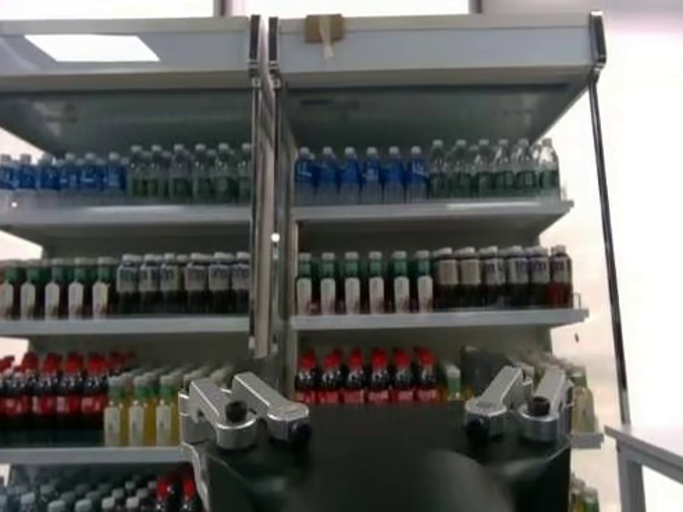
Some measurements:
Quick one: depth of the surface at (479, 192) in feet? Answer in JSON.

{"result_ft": 4.8}

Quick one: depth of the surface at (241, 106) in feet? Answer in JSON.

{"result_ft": 5.0}

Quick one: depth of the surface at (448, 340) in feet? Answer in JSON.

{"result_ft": 5.4}

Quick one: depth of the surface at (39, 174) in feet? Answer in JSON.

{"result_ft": 5.0}

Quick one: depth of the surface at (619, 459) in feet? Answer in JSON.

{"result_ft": 3.6}

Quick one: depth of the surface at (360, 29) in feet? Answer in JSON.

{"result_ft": 4.4}

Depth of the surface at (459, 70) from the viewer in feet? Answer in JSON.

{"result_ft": 4.4}

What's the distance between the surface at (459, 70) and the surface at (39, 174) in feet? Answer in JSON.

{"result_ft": 4.4}

